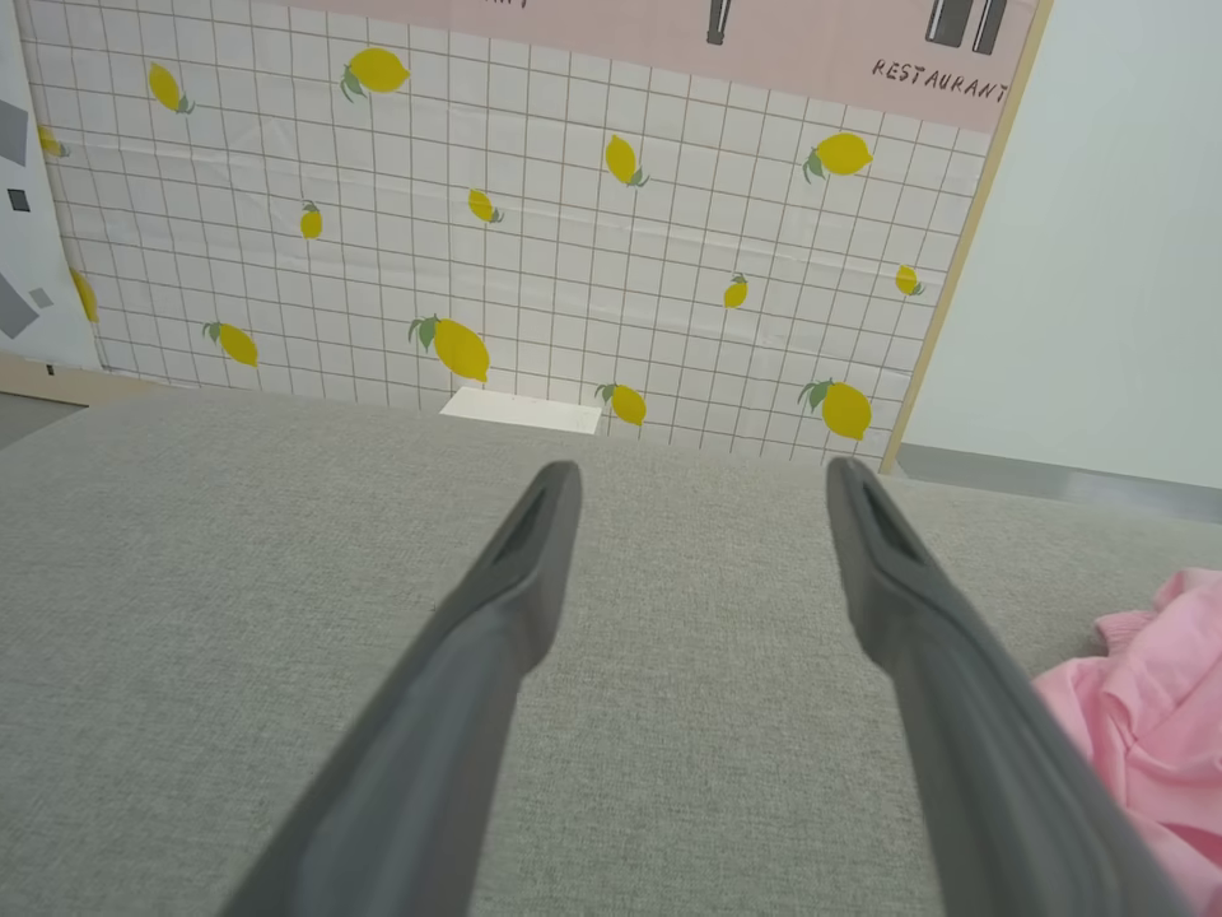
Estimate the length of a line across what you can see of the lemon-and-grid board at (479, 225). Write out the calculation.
Real span ≈ 124.4 cm
Endpoints: (51, 173), (942, 282)
Span in the image = sqrt((942 - 51)^2 + (282 - 173)^2) = 898 px
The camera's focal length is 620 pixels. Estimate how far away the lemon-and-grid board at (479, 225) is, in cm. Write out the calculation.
Distance from the camera = focal length * real span / span in the image = 620 * 124.4 / 898 = 85.9 cm
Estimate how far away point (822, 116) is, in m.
0.769
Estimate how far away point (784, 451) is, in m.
0.977
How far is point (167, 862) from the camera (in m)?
0.168
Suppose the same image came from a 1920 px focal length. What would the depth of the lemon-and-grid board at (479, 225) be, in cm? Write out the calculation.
Distance from the camera = focal length * real span / span in the image = 1920 * 124.4 / 898 = 266.0 cm
